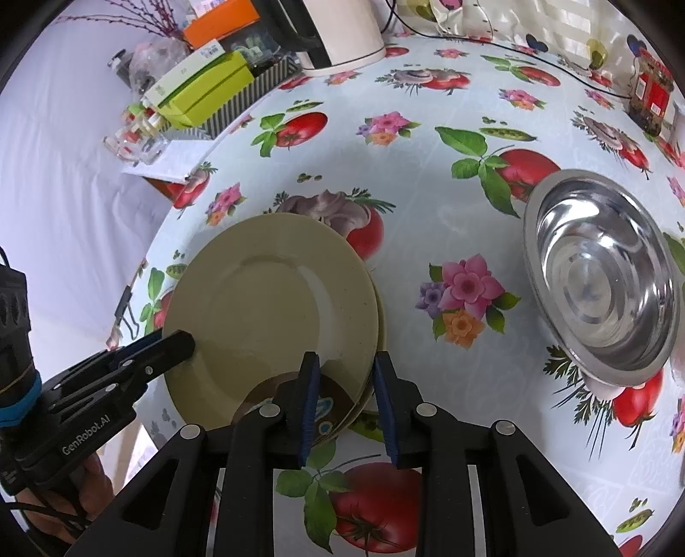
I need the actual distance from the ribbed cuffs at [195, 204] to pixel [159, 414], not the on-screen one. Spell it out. not in frame
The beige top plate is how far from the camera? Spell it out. fifteen centimetres
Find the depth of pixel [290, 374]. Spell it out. thirteen centimetres
